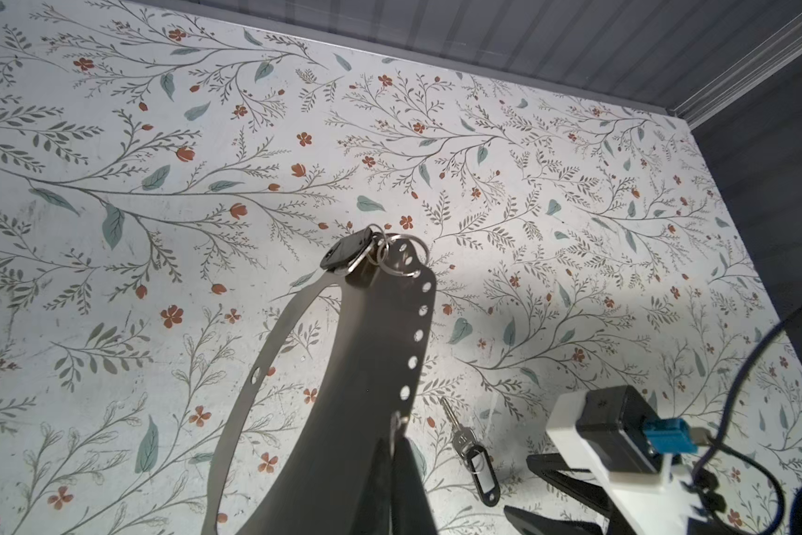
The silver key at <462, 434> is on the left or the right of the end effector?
right
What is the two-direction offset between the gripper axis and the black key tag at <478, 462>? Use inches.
right by 3.3, down by 7.2
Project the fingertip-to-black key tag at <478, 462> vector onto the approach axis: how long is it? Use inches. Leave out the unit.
4.9
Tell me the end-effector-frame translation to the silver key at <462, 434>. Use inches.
right by 2.8, down by 6.6, forward by 5.5
